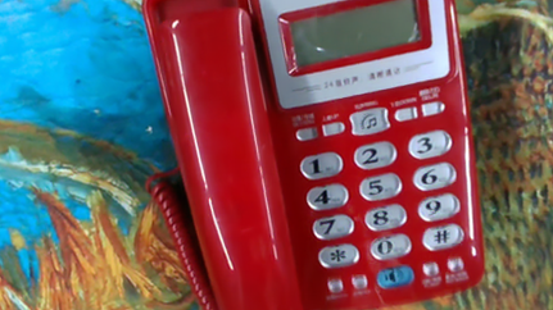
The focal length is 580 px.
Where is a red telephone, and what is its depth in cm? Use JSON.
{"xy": [306, 42], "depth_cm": 30.3}
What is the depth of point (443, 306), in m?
0.368
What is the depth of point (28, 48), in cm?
36.7
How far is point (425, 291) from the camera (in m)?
0.345
